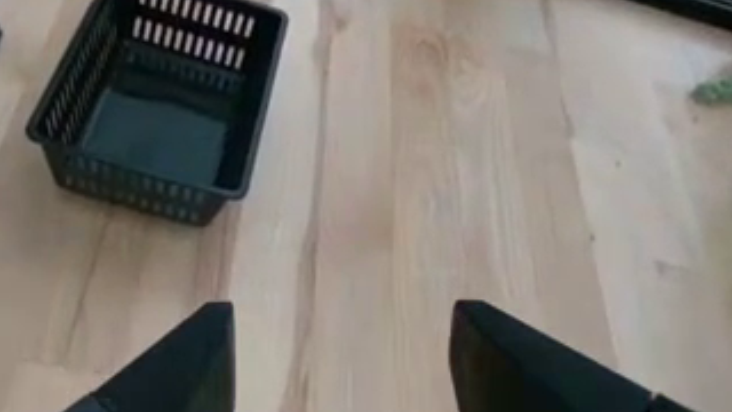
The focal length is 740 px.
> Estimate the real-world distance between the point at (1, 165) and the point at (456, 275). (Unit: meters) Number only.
0.267
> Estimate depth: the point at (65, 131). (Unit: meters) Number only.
0.388
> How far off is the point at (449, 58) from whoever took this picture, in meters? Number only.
0.575
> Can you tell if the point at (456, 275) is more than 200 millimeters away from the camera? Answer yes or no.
Yes.
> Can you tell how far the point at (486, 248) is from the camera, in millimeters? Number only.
471
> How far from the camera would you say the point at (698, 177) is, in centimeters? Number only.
59.0
